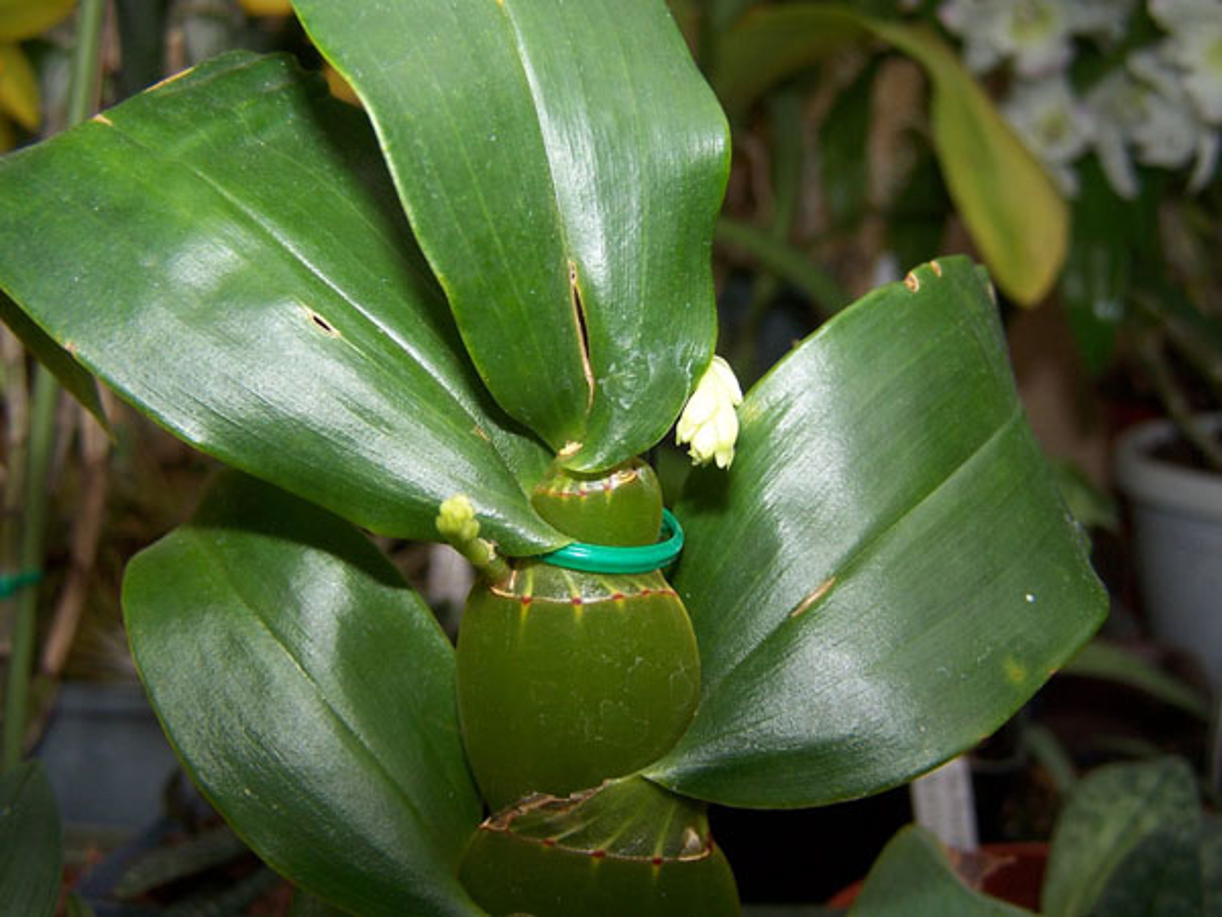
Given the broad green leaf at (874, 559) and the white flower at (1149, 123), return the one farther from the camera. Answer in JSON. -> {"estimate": "white flower"}
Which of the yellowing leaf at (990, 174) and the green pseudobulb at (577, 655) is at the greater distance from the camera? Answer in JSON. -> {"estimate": "yellowing leaf"}
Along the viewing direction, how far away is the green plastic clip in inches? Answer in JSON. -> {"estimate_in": 9.5}
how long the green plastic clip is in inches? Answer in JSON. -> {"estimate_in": 0.8}
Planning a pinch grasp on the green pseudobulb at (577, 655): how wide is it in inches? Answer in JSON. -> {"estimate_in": 1.4}
